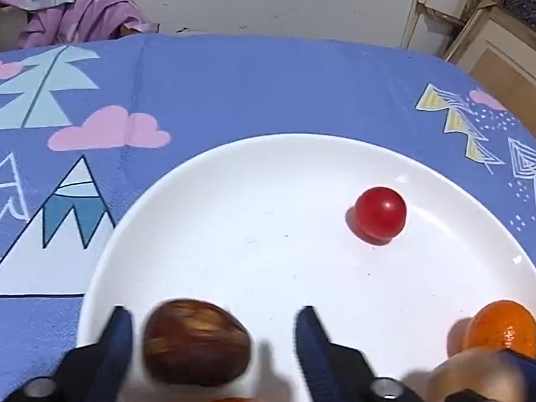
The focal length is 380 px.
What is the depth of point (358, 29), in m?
1.157
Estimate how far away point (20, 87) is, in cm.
29.1
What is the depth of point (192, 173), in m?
0.190
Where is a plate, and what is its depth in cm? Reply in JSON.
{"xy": [194, 186], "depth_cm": 19.1}
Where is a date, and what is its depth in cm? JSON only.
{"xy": [197, 349], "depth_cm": 13.5}
